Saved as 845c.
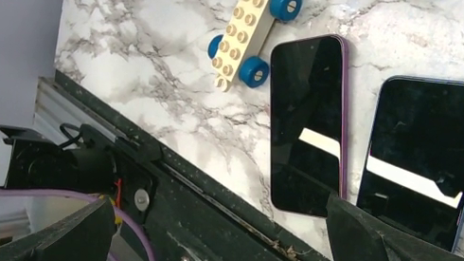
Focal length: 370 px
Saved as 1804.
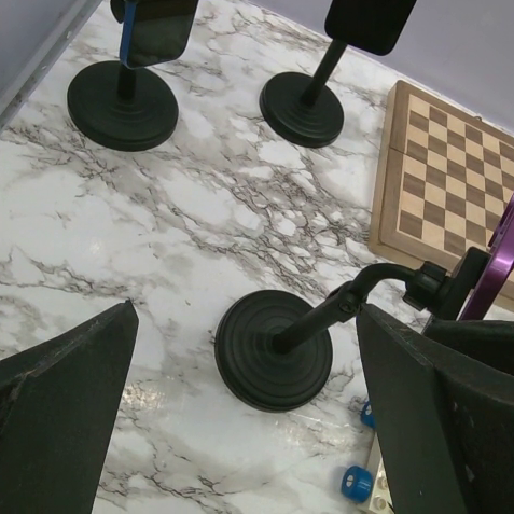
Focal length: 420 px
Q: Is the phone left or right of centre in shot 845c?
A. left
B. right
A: B.
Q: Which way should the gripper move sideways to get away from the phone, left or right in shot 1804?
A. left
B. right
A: A.
